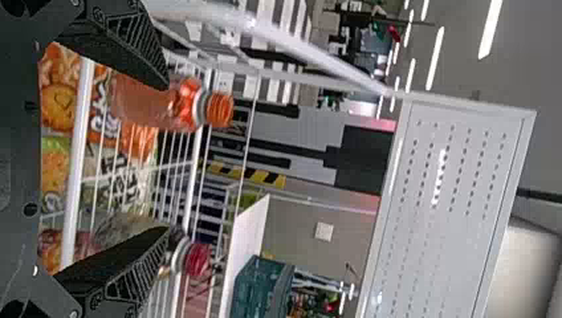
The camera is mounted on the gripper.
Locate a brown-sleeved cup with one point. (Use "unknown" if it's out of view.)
unknown
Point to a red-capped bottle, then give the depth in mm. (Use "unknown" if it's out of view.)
(198,259), 324mm
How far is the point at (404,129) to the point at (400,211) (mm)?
134mm
